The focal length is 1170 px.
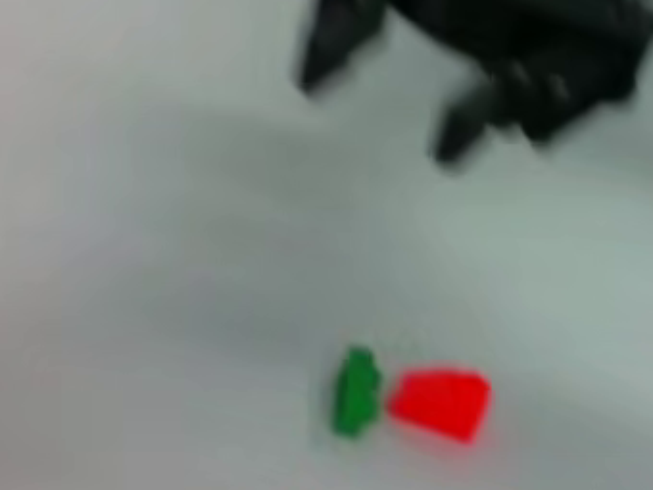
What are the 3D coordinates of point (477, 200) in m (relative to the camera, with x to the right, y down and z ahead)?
(0.071, -0.021, 0.551)

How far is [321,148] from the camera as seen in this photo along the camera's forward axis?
0.554 meters

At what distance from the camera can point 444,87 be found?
0.635m

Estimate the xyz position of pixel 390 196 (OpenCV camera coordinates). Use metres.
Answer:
(0.029, -0.022, 0.535)

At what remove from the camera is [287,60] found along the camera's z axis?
0.614 meters

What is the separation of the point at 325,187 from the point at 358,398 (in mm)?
149

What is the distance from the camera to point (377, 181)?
54.3cm

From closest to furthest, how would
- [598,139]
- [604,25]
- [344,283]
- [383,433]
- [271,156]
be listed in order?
[604,25]
[383,433]
[344,283]
[271,156]
[598,139]

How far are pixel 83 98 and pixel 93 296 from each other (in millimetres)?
136

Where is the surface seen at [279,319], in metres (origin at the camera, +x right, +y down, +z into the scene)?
(-0.018, 0.029, 0.447)

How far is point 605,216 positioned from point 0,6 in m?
0.312

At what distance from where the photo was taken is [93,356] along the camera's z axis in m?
0.409

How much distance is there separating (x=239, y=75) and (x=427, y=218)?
129 millimetres

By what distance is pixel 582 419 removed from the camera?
0.443 m

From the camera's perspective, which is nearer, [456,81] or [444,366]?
[444,366]

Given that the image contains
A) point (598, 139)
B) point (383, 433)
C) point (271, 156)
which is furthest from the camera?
point (598, 139)

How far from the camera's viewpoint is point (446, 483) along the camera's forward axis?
15.69 inches

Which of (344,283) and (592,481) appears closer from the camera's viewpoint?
(592,481)

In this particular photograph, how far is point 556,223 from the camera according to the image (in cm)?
55.4

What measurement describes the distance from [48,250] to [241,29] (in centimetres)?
22.3

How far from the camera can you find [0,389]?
1.270 feet

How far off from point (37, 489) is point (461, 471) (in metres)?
0.140

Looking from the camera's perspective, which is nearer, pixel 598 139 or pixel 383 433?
pixel 383 433
